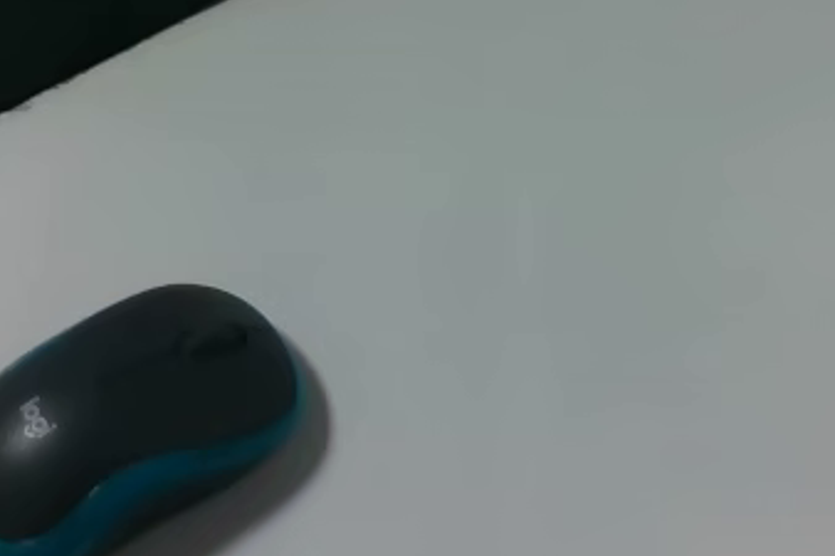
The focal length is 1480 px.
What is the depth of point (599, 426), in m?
0.40
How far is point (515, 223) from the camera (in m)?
0.44
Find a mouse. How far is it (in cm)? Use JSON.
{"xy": [122, 438], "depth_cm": 37.0}
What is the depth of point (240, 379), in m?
0.39
